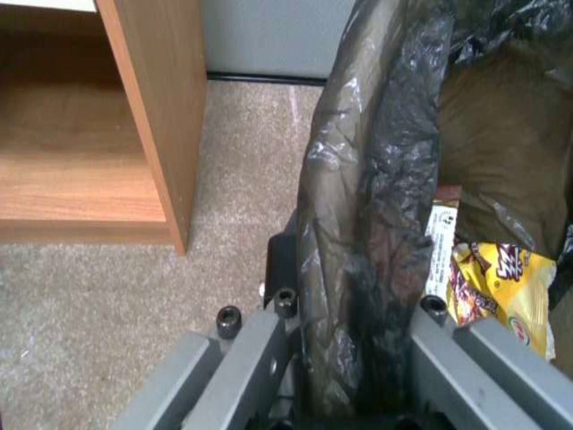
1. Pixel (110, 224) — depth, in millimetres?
411 millimetres
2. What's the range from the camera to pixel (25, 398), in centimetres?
36.8 centimetres
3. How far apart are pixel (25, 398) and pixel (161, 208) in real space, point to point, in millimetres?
243 millimetres
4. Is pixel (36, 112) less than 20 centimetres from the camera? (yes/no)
No
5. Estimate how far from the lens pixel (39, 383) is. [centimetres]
37.6 centimetres
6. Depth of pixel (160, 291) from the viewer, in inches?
17.5 inches
